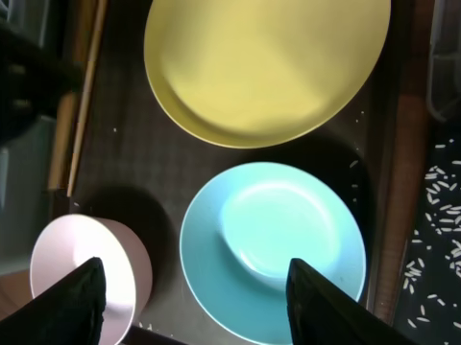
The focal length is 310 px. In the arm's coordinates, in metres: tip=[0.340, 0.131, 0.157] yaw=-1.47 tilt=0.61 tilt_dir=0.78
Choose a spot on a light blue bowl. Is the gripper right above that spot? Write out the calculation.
Light blue bowl: at (266, 217)
Spot straight below the gripper: (276, 223)
Error right in the picture ~ -0.009 m
Error up in the picture ~ 0.005 m
Picture right, in the arm's axes = (cos(yaw), sin(yaw)) = (cos(-1.47), sin(-1.47)) = (0.101, -0.995)
Picture up, in the arm's axes = (-sin(yaw), cos(yaw)) = (0.995, 0.101)
Move = error right * picture right + error up * picture up = -0.009 * (0.101, -0.995) + 0.005 * (0.995, 0.101) = (0.004, 0.009) m
New position = tip + move = (0.340, 0.131) + (0.004, 0.009) = (0.344, 0.140) m
Distance to move = sqrt(0.004**2 + 0.009**2) = 0.010 m
Lined up (within 0.02 m)? 0.010 < 0.02, so yes
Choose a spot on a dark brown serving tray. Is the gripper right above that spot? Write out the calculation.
Dark brown serving tray: at (149, 166)
Spot straight below the gripper: (276, 223)
Error right in the picture ~ -0.117 m
Error up in the picture ~ 0.046 m
Picture right, in the arm's axes = (cos(yaw), sin(yaw)) = (cos(-1.47), sin(-1.47)) = (0.101, -0.995)
Picture up, in the arm's axes = (-sin(yaw), cos(yaw)) = (0.995, 0.101)
Move = error right * picture right + error up * picture up = -0.117 * (0.101, -0.995) + 0.046 * (0.995, 0.101) = (0.034, 0.121) m
New position = tip + move = (0.340, 0.131) + (0.034, 0.121) = (0.374, 0.252) m
Distance to move = sqrt(0.034**2 + 0.121**2) = 0.126 m
Lined up (within 0.02 m)? 0.126 >= 0.02, so no
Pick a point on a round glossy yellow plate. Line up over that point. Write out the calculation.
Round glossy yellow plate: at (259, 63)
Spot straight below the gripper: (276, 223)
Error right in the picture ~ -0.013 m
Error up in the picture ~ 0.127 m
Picture right, in the arm's axes = (cos(yaw), sin(yaw)) = (cos(-1.47), sin(-1.47)) = (0.101, -0.995)
Picture up, in the arm's axes = (-sin(yaw), cos(yaw)) = (0.995, 0.101)
Move = error right * picture right + error up * picture up = -0.013 * (0.101, -0.995) + 0.127 * (0.995, 0.101) = (0.125, 0.026) m
New position = tip + move = (0.340, 0.131) + (0.125, 0.026) = (0.465, 0.157) m
Distance to move = sqrt(0.125**2 + 0.026**2) = 0.128 m
Lined up already (within 0.02 m)? 0.128 >= 0.02, so no
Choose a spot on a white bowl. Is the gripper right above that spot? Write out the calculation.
White bowl: at (78, 238)
Spot straight below the gripper: (276, 223)
Error right in the picture ~ -0.185 m
Error up in the picture ~ -0.023 m
Picture right, in the arm's axes = (cos(yaw), sin(yaw)) = (cos(-1.47), sin(-1.47)) = (0.101, -0.995)
Picture up, in the arm's axes = (-sin(yaw), cos(yaw)) = (0.995, 0.101)
Move = error right * picture right + error up * picture up = -0.185 * (0.101, -0.995) + (-0.023) * (0.995, 0.101) = (-0.042, 0.182) m
New position = tip + move = (0.340, 0.131) + (-0.042, 0.182) = (0.298, 0.313) m
Distance to move = sqrt((-0.042)**2 + 0.182**2) = 0.187 m
Lined up (within 0.02 m)? 0.187 >= 0.02, so no
